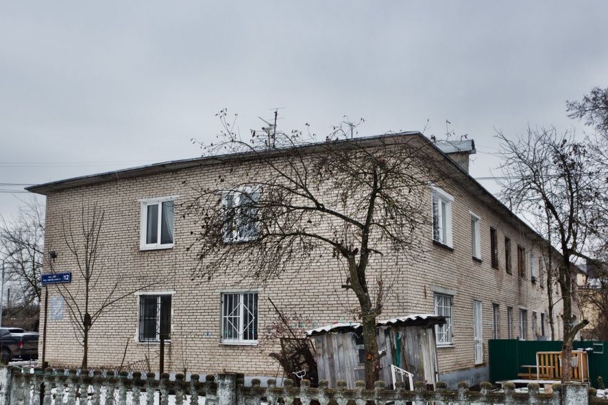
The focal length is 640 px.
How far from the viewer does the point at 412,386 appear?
9837 millimetres

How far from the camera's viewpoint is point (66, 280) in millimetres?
13385

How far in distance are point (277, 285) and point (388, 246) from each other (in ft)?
9.19

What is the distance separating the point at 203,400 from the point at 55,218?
14986mm

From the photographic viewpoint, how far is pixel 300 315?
14.1m

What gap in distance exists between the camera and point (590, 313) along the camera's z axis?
39.6 m

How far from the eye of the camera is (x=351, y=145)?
10910mm

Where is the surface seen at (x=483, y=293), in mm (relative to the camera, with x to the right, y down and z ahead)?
(5520, 2816, 19294)

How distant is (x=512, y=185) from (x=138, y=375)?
34.9 ft

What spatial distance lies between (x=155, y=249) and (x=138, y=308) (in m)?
1.62

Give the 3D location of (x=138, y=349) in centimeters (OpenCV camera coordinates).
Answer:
(-428, 381, 1636)

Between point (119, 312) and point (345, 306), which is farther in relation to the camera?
point (119, 312)

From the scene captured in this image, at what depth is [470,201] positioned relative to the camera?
18.4 meters

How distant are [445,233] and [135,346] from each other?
850cm

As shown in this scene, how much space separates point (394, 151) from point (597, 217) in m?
5.56

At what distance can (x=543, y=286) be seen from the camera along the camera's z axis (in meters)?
26.6

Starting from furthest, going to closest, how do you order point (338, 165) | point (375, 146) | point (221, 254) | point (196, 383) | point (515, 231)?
point (515, 231) > point (221, 254) > point (375, 146) > point (338, 165) > point (196, 383)

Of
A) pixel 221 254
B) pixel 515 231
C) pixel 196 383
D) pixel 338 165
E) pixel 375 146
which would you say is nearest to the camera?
pixel 196 383

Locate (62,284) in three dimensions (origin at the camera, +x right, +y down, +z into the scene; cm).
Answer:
(-679, 232, 1800)

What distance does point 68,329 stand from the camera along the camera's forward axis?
17.8 metres

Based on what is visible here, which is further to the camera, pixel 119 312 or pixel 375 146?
pixel 119 312

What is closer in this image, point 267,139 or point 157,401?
point 157,401

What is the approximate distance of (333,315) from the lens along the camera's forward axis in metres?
13.8
